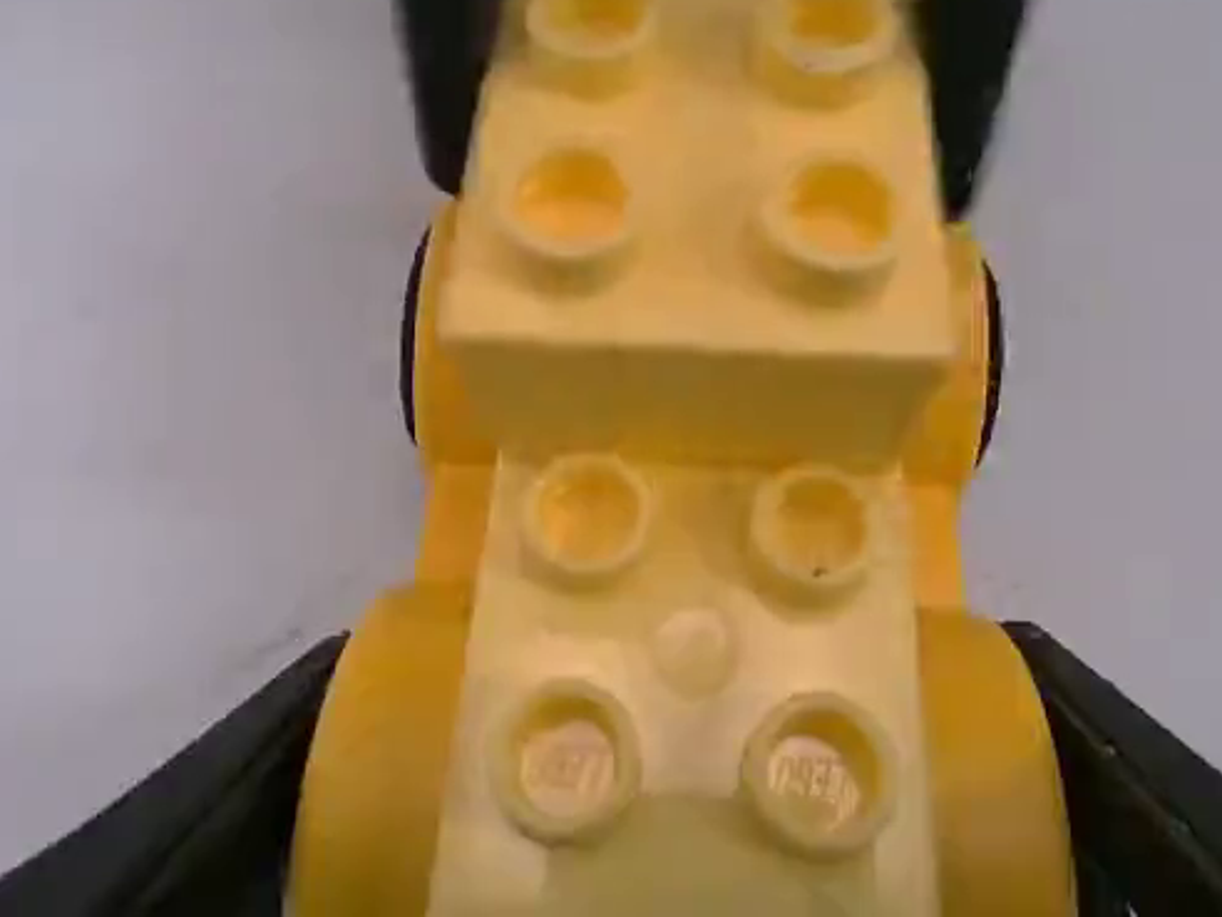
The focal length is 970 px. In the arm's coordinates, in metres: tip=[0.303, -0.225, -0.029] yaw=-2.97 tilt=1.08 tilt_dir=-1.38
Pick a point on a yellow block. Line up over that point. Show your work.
Yellow block: pixel (699, 147)
Going straight down, the gripper lands at: (679, 682)
Gap right in the picture ≈ 0.003 m
Gap up in the picture ≈ 0.024 m
Picture right, in the arm's axes = (cos(yaw), sin(yaw)) = (cos(-2.97), sin(-2.97)) = (-0.985, -0.171)
Picture up, in the arm's axes = (-sin(yaw), cos(yaw)) = (0.171, -0.985)
Move = gap right · picture right + gap up · picture up = 0.003 · (-0.985, -0.171) + 0.024 · (0.171, -0.985) = (0.001, -0.024) m
Target = tip + move = (0.303, -0.225) + (0.001, -0.024) = (0.304, -0.249) m
Length of the move = √(0.001² + (-0.024)²) = 0.024 m
Lined up before the move (within 0.02 m)? 0.024 ≥ 0.02, so no
